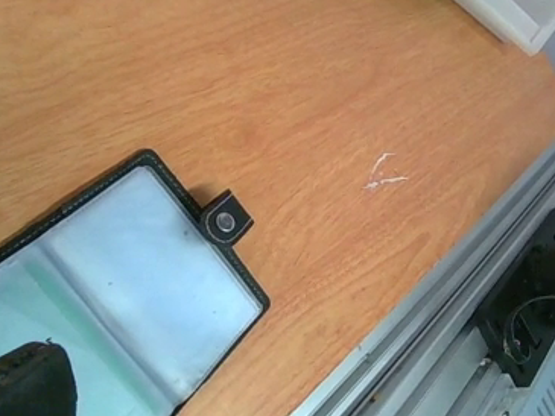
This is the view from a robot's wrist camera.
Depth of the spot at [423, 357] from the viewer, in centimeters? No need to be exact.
Around 39 centimeters.
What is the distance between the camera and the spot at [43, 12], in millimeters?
Depth: 293 millimeters.
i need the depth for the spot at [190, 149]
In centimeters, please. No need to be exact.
It's about 32 centimeters away.
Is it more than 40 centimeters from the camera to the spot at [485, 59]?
Yes.
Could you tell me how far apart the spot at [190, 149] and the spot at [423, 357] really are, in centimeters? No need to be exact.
Around 20 centimeters.
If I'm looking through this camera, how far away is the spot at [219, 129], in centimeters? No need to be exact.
34 centimeters or so.
